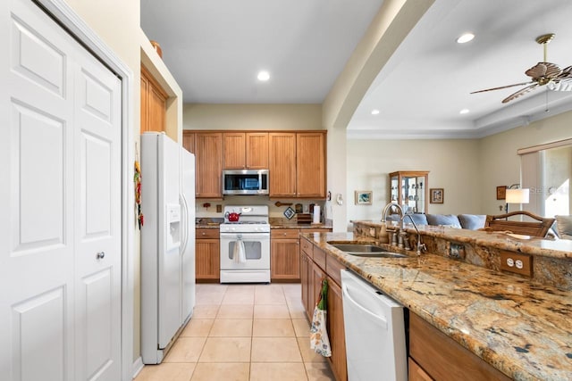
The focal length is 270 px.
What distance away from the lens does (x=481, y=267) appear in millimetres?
1413

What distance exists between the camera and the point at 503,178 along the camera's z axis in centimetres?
592

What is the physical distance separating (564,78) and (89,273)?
474cm

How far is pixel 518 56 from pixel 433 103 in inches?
67.9

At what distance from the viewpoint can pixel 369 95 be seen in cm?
474

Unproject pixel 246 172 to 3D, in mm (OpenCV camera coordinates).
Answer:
(-640, -288, 4422)

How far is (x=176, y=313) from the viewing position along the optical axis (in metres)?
2.39

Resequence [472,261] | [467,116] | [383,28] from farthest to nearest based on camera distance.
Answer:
[467,116], [383,28], [472,261]

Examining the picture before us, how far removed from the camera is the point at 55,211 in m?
1.28

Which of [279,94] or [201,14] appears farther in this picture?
[279,94]

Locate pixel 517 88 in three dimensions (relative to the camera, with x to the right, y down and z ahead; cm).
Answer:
(372, -163, 441)

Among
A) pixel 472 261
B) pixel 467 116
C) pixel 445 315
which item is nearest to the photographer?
pixel 445 315

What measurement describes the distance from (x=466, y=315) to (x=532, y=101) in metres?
5.90

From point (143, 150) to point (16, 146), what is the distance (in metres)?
1.05

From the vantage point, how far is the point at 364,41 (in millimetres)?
2842

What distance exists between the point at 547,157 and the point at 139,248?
685 cm

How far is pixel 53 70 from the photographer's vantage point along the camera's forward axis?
1.26 m

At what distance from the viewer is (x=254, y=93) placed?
4297 millimetres

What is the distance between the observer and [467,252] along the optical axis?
1.51 m

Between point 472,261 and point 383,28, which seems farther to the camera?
point 383,28

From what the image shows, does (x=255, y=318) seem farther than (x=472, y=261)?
Yes

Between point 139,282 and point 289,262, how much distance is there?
95.8 inches

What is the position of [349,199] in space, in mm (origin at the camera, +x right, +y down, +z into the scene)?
(1470, 209, 6410)
